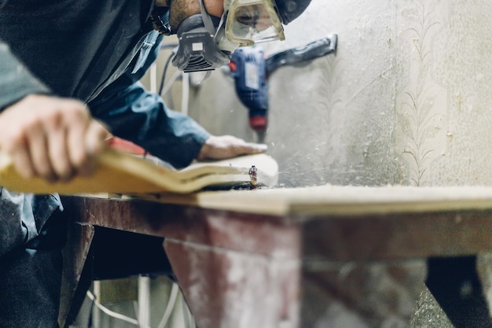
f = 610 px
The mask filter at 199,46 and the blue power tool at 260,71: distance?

around 38.3 centimetres

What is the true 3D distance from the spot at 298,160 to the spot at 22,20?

around 60.5 centimetres

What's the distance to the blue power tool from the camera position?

around 141.0 centimetres

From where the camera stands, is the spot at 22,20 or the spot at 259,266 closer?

the spot at 259,266

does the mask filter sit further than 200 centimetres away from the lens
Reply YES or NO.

NO

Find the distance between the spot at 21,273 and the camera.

around 95.9 centimetres

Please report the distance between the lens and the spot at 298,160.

around 126.8 centimetres

